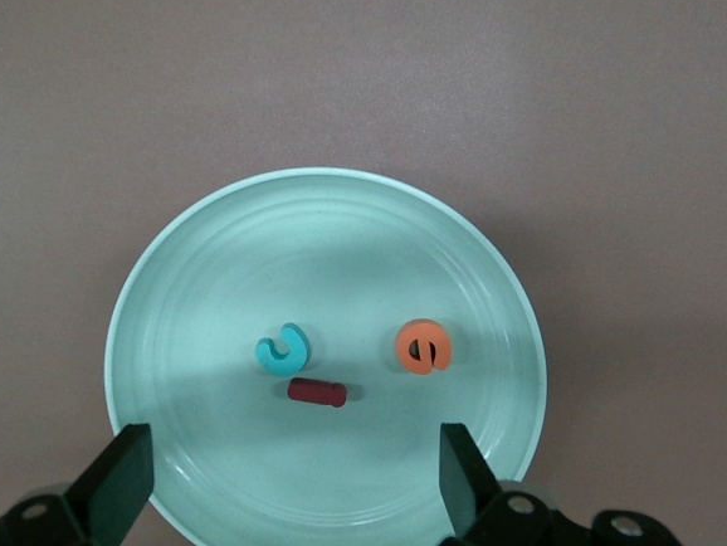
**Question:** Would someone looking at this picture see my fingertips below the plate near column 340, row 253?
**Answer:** Yes.

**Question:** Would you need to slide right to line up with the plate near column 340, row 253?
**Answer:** Yes.

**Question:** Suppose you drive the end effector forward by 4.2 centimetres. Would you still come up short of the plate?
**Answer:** Yes.

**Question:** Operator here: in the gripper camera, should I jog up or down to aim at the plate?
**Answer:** Up.

